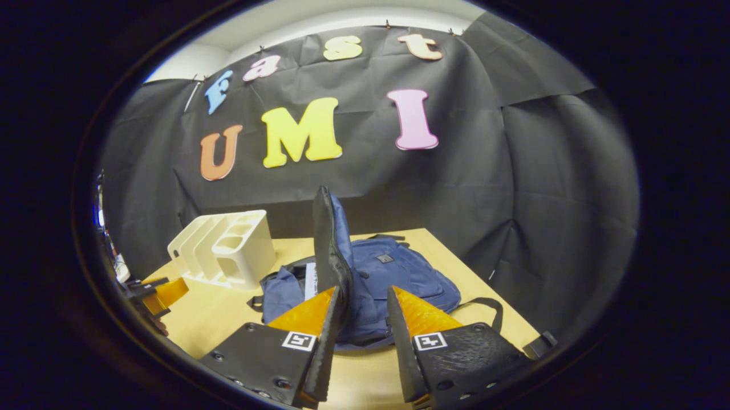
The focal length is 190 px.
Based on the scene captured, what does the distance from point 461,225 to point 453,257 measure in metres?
0.246

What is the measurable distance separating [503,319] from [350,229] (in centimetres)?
65.3

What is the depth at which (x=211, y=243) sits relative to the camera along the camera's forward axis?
1.408ft

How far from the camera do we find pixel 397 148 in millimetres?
634

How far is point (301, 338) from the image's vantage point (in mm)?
65

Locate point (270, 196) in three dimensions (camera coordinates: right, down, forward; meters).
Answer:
(-0.387, -0.122, 0.722)

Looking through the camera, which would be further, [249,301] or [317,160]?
[317,160]

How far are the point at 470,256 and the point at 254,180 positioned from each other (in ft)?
3.375

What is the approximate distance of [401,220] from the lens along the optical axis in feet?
2.503

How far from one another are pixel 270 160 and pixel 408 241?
677mm

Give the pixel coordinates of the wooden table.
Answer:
(217, 313)

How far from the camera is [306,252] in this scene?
2.129 ft

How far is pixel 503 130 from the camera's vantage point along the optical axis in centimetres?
49.5

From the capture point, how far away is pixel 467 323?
256 mm

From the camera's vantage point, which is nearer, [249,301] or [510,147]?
[249,301]

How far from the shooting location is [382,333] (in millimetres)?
190

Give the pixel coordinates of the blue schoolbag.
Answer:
(410, 273)

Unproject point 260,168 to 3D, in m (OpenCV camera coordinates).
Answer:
(-0.442, -0.262, 0.699)
